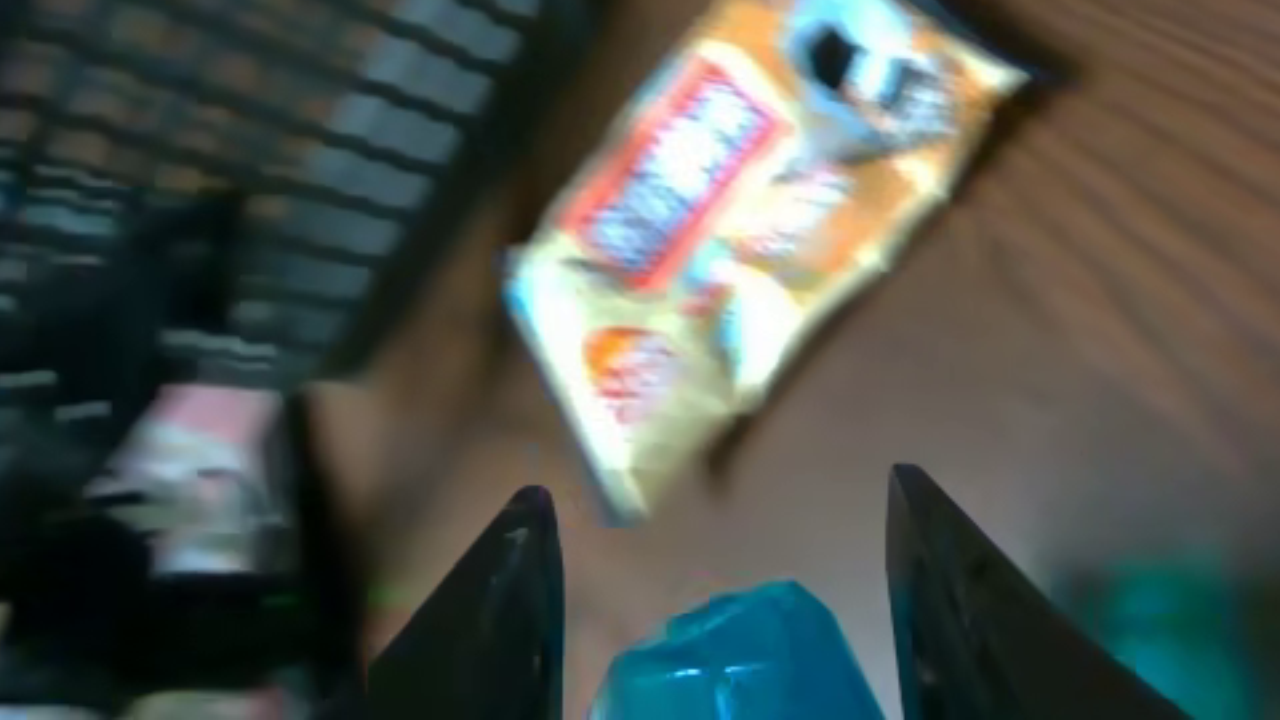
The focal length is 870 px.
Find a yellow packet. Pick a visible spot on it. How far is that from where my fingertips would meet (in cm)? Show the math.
Where the fingertips would meet: at (699, 553), depth ≈ 9.5 cm
Yellow packet: at (766, 177), depth ≈ 30.1 cm
Forward = object depth − fingertip depth = 30.1 − 9.5 = 20.6 cm
Right of the fingertips ≈ 2.3 cm
Down from the fingertips ≈ -5.5 cm
Total distance = √(forward² + right² + down²) = √(20.6² + 2.3² + (-5.5)²) = 21.4 cm
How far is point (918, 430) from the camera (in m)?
0.275
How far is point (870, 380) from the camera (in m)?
0.294
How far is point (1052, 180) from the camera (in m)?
0.269
